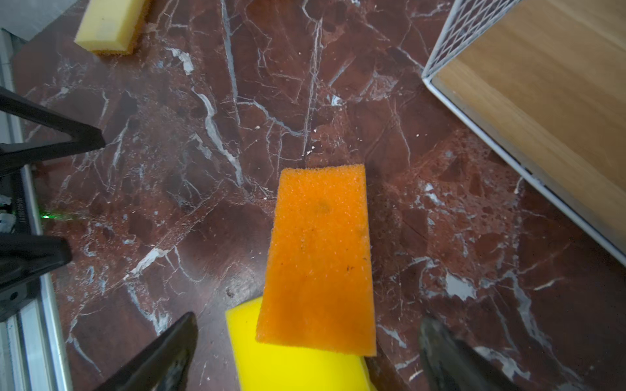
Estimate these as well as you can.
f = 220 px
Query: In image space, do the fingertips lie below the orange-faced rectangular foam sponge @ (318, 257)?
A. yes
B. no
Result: A
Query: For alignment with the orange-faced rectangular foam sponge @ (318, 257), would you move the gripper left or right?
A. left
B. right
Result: B
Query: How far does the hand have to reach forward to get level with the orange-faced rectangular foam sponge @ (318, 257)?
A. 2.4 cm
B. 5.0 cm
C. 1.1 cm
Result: B
